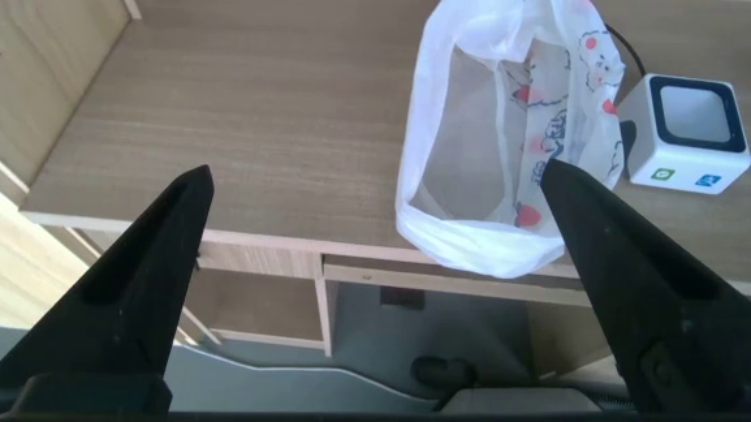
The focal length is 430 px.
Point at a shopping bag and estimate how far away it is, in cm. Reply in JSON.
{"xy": [506, 108], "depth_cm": 51.2}
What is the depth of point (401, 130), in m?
0.50
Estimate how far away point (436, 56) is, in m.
0.42
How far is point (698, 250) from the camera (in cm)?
42.5
